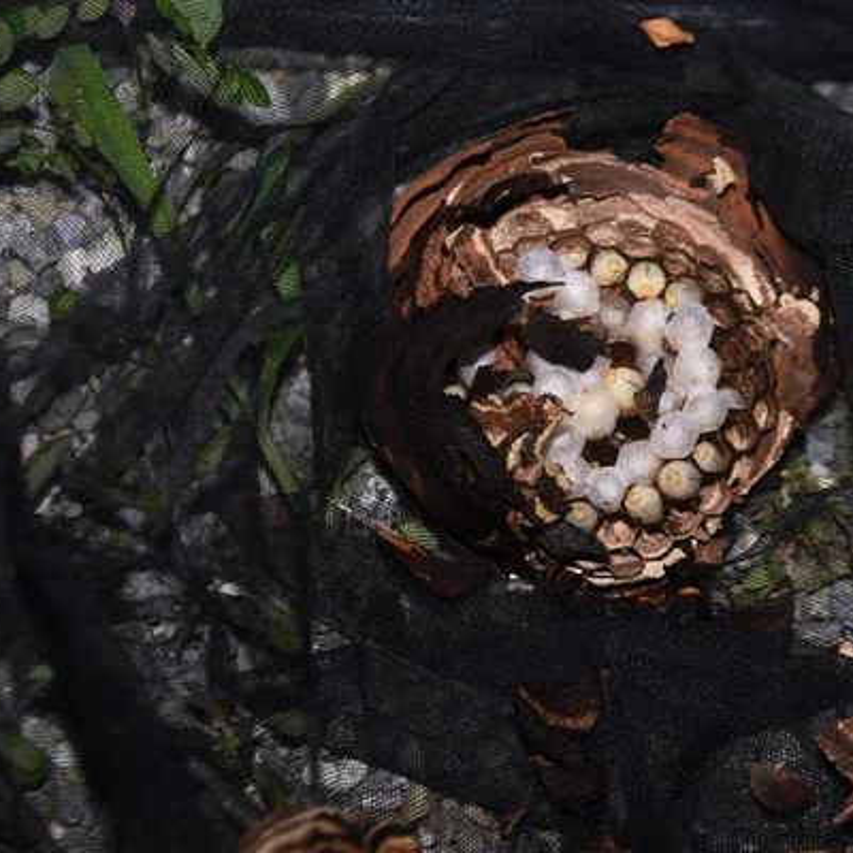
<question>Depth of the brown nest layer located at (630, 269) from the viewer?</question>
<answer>23.9 inches</answer>
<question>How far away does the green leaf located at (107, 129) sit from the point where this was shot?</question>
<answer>22.5 inches</answer>
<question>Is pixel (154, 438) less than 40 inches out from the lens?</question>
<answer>yes</answer>
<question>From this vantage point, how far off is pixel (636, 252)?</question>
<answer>23.8 inches</answer>
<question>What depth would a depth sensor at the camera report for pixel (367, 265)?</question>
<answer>21.9 inches</answer>
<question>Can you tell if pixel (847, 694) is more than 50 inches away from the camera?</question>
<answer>no</answer>
